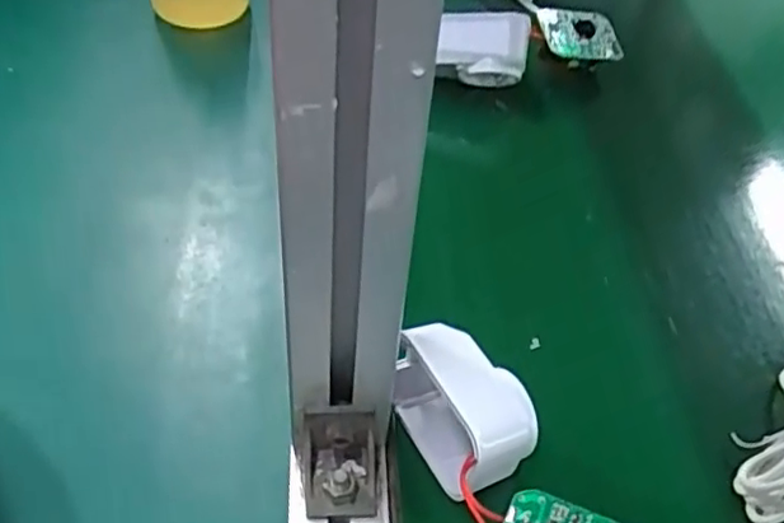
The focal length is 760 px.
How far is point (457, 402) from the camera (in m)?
0.298
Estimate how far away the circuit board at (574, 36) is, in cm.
50.4
